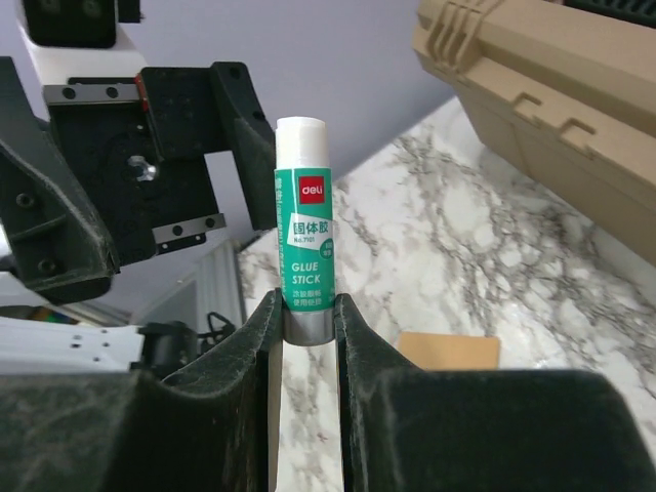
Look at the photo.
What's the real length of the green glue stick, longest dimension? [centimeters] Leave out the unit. 8
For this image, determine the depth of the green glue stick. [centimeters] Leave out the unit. 13
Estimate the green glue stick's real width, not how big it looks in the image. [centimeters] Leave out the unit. 2
